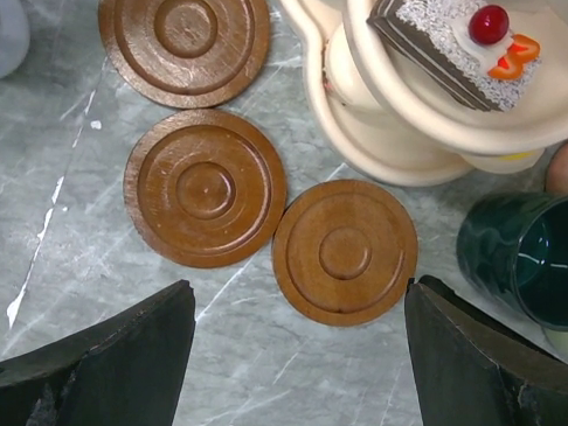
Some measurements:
(1) The surface at (91, 404) or the saucers seen at (205, 187): which one is farther away from the camera?
Solution: saucers seen at (205, 187)
(2) Give me the depth of the surface at (486, 217). Use inches.
Solution: 12.7
(3) the camera and the surface at (94, 223) more than 7 in apart? Yes or no?
Solution: yes
(4) For this image, determine the depth of the surface at (331, 423). Use inches.
Solution: 14.0
(5) How far back from the lens is the surface at (200, 424) in inches?
Solution: 13.6
(6) Give the 3D distance separating the saucers seen at (205, 187) and the surface at (486, 217). Use inches.
Solution: 7.9
